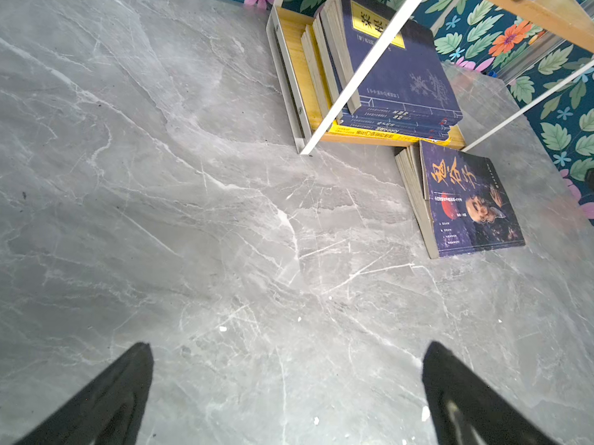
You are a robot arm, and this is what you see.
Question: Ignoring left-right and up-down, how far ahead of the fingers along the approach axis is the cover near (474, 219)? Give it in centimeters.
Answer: Around 28.3 cm.

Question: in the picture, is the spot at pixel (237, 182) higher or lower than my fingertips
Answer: Higher.

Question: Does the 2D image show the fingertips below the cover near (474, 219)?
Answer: Yes.

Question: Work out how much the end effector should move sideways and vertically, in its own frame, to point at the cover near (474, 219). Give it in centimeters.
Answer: 27.4 cm to the right, then 11.5 cm down.

